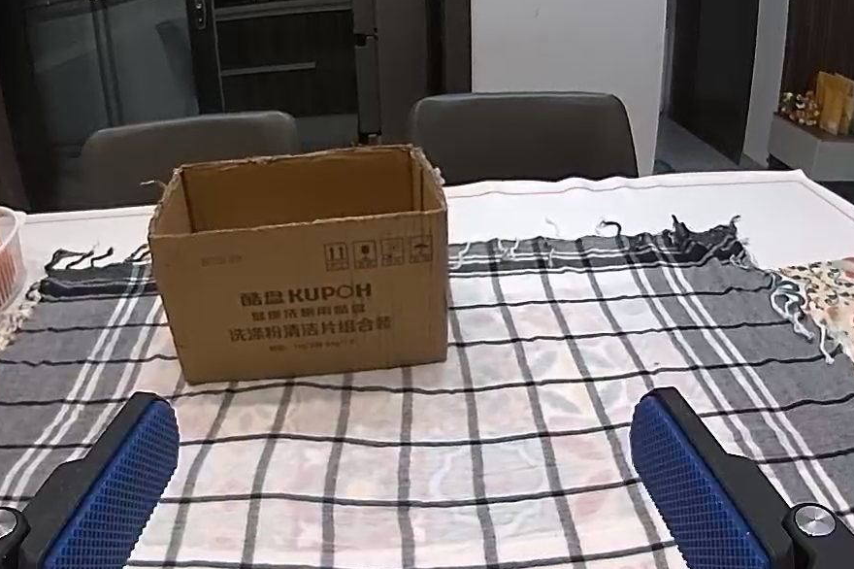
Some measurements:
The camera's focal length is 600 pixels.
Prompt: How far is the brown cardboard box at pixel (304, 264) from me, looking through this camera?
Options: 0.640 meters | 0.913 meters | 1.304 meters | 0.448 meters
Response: 0.448 meters

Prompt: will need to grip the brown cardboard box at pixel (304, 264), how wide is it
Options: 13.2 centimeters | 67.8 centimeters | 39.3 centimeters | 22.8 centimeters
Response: 22.8 centimeters

